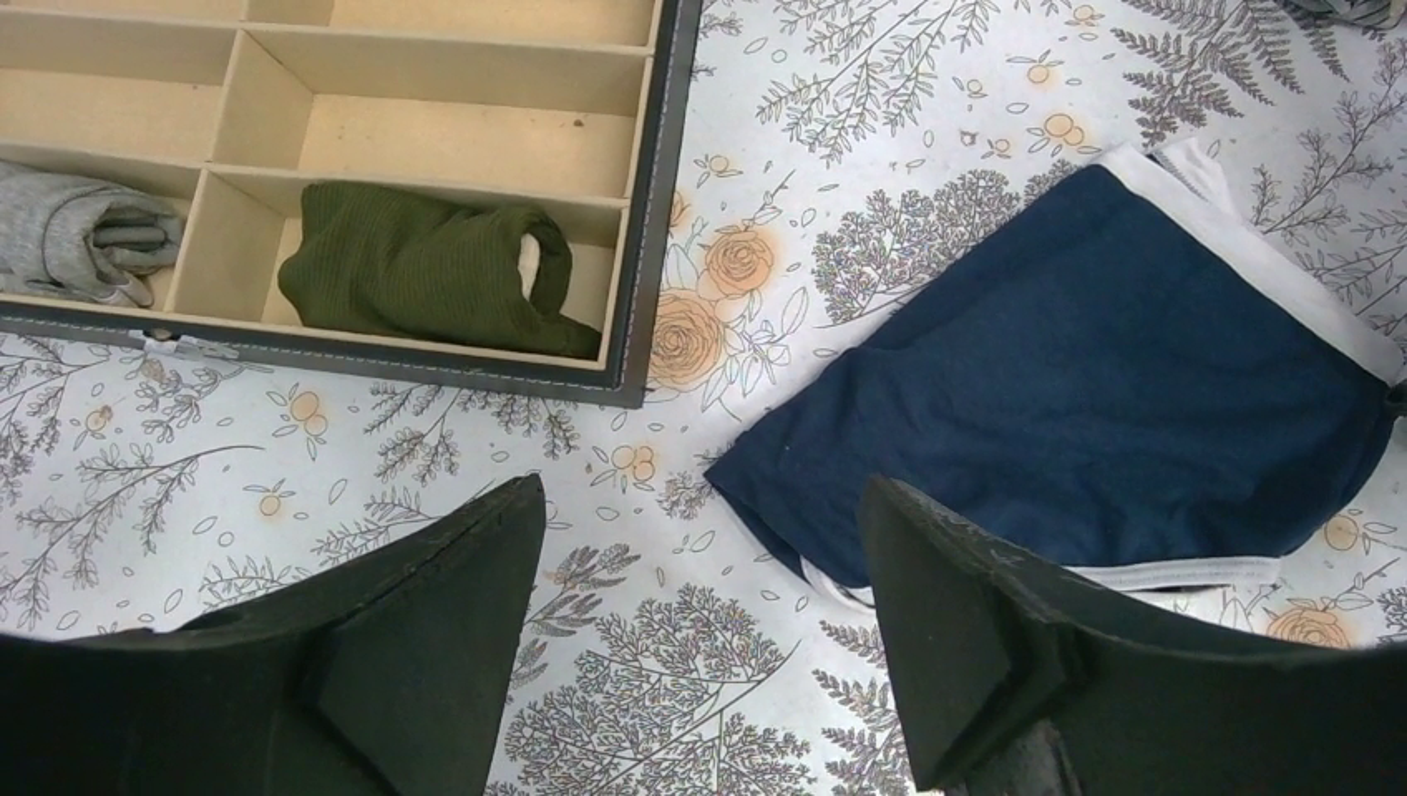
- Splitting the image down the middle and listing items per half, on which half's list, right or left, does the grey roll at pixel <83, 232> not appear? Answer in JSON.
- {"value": "right"}
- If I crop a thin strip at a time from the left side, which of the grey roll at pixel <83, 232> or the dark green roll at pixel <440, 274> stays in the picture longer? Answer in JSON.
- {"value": "the dark green roll"}
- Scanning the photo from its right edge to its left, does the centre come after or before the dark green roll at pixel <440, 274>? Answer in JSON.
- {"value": "before"}
